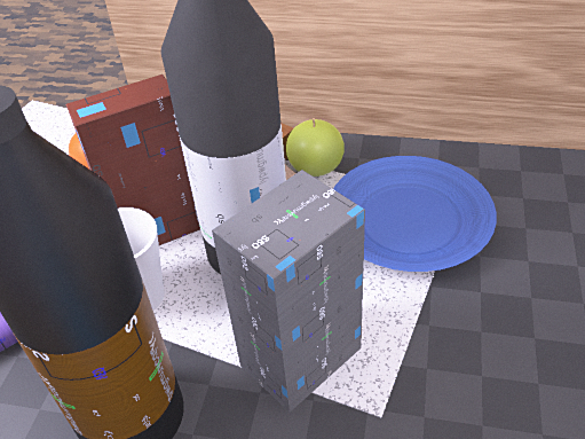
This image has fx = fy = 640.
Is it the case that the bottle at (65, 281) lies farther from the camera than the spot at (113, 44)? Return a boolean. false
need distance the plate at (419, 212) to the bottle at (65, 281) ~0.416 meters
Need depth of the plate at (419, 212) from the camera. ~0.677 meters
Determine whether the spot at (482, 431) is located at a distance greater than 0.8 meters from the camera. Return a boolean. false
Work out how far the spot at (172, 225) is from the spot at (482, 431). ~0.353 meters
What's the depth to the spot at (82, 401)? ~0.436 meters
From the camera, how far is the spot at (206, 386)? ~0.550 meters
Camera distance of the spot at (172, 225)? ~0.660 meters
